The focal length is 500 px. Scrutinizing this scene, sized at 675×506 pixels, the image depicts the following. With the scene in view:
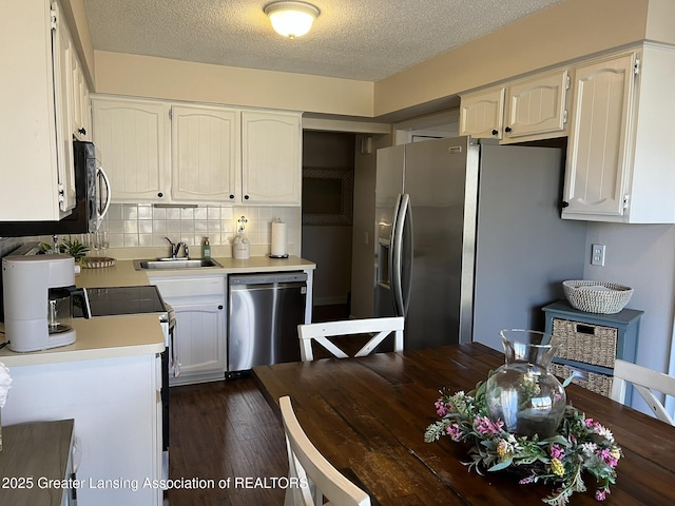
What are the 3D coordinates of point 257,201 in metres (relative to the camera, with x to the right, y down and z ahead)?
(-0.66, -0.43, 4.14)

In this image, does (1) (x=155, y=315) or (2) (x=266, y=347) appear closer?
(1) (x=155, y=315)

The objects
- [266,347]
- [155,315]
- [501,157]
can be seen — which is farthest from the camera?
[266,347]

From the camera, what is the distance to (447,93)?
3.49 metres

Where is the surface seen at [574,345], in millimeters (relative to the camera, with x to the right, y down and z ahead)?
(1257, 490, 2633)

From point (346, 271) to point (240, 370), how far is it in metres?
2.95

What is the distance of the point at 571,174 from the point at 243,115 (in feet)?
8.28

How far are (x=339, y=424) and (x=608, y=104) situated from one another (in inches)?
82.1

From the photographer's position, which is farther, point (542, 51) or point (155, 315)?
point (542, 51)

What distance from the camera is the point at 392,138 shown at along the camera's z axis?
4832 mm

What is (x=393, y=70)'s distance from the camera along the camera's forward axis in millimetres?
3955

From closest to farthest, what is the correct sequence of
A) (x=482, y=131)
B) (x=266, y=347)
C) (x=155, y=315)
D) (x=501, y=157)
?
(x=155, y=315) → (x=501, y=157) → (x=482, y=131) → (x=266, y=347)

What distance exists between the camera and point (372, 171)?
5.14 m

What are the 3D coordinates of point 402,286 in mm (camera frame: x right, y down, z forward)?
(415, 213, 3176)

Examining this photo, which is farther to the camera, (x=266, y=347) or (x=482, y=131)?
(x=266, y=347)

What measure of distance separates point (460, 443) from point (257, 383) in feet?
2.41

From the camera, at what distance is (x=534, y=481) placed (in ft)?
3.55

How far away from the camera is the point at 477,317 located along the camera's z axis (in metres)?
2.73

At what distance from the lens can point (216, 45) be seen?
3408 mm

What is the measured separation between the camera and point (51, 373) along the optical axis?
1.71 meters

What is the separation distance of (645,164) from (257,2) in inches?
84.0

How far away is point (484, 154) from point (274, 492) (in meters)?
2.02

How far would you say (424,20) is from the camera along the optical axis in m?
2.84
